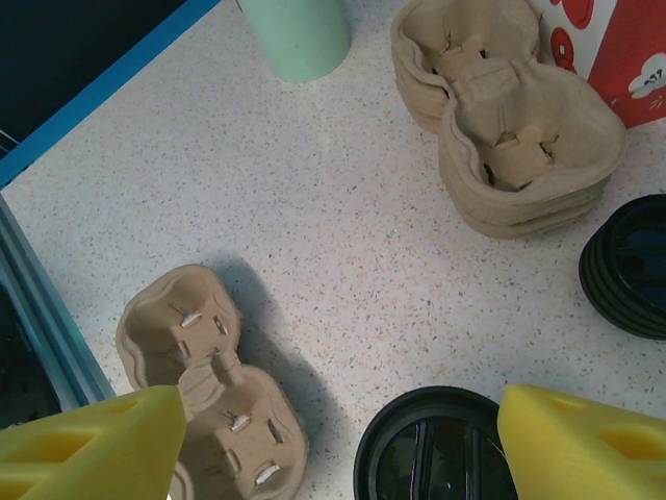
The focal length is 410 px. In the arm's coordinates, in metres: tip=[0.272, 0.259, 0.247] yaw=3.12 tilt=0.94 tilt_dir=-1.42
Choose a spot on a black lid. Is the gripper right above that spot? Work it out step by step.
Black lid: at (437, 449)
Where the gripper would land: (395, 430)
Gap right in the image: about 0.018 m
Gap up in the image: about -0.008 m
Image right, in the arm's axes = (cos(yaw), sin(yaw)) = (cos(3.12), sin(3.12)) = (-1.000, 0.022)
Image up, in the arm's axes = (-sin(yaw), cos(yaw)) = (-0.022, -1.000)
Move = gap right * image right + gap up * image up = 0.018 * (-1.000, 0.022) + (-0.008) * (-0.022, -1.000) = (-0.018, 0.008) m
New position = tip + move = (0.272, 0.259) + (-0.018, 0.008) = (0.254, 0.267) m
Distance to move = sqrt((-0.018)^2 + 0.008^2) = 0.01970 m
Lined up (within 0.02 m)? 0.01970 < 0.02, so yes
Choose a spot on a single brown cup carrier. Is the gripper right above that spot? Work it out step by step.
Single brown cup carrier: at (213, 401)
Where the gripper would land: (395, 430)
Gap right in the image: about -0.145 m
Gap up in the image: about 0.027 m
Image right, in the arm's axes = (cos(yaw), sin(yaw)) = (cos(3.12), sin(3.12)) = (-1.000, 0.022)
Image up, in the arm's axes = (-sin(yaw), cos(yaw)) = (-0.022, -1.000)
Move = gap right * image right + gap up * image up = -0.145 * (-1.000, 0.022) + 0.027 * (-0.022, -1.000) = (0.144, -0.030) m
New position = tip + move = (0.272, 0.259) + (0.144, -0.030) = (0.416, 0.229) m
Distance to move = sqrt(0.144^2 + (-0.030)^2) = 0.147 m
Lined up (within 0.02 m)? 0.147 >= 0.02, so no
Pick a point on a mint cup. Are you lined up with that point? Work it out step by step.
Mint cup: at (297, 35)
Where the gripper would land: (395, 430)
Gap right in the image: about -0.082 m
Gap up in the image: about 0.386 m
Image right, in the arm's axes = (cos(yaw), sin(yaw)) = (cos(3.12), sin(3.12)) = (-1.000, 0.022)
Image up, in the arm's axes = (-sin(yaw), cos(yaw)) = (-0.022, -1.000)
Move = gap right * image right + gap up * image up = -0.082 * (-1.000, 0.022) + 0.386 * (-0.022, -1.000) = (0.074, -0.388) m
New position = tip + move = (0.272, 0.259) + (0.074, -0.388) = (0.346, -0.129) m
Distance to move = sqrt(0.074^2 + (-0.388)^2) = 0.395 m
Lined up (within 0.02 m)? 0.395 >= 0.02, so no
